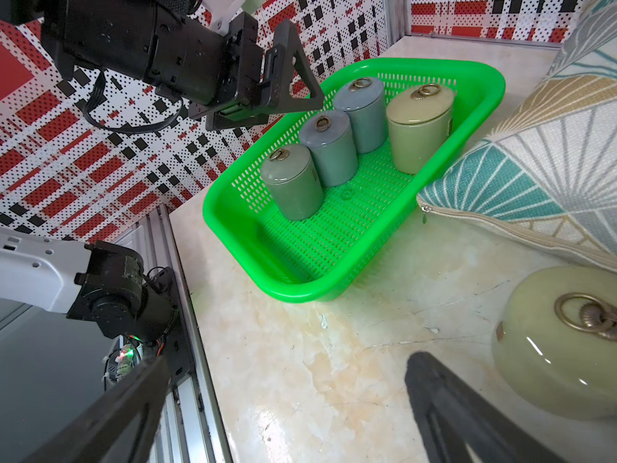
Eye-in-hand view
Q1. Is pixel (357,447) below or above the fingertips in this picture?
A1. Pixel (357,447) appears below the fingertips in the picture.

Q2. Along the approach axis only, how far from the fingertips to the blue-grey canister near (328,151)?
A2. Close to 32.9 cm.

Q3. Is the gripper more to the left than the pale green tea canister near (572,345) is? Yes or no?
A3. Yes

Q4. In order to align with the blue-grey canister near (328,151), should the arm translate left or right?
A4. Confirmed: right.

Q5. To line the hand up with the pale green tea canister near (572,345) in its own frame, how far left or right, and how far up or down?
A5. Go 17.7 cm right and 4.3 cm down.

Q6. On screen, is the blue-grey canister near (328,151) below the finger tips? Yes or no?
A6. No.

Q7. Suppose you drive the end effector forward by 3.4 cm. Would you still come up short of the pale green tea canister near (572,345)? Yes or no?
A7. Yes

